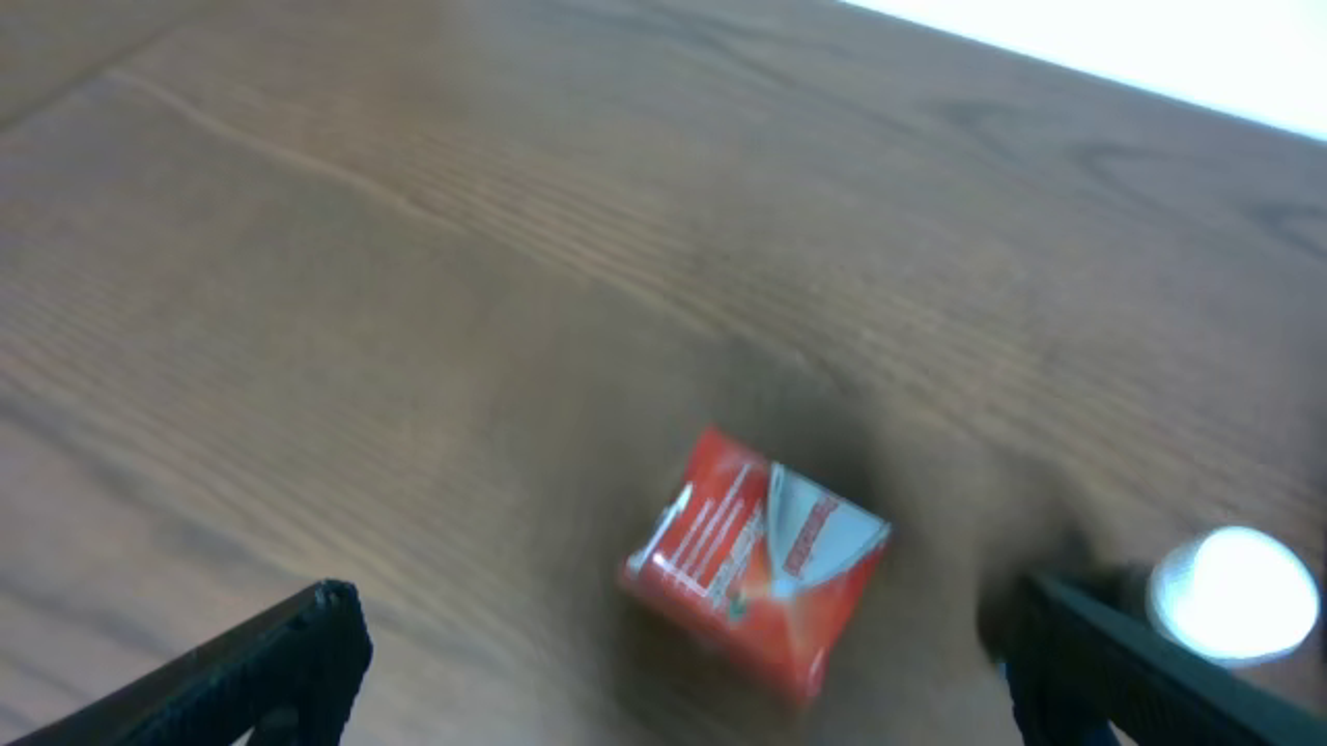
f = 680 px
The range from the camera to the red box is 250 mm.
Edge to edge, the red box spans 76 mm.
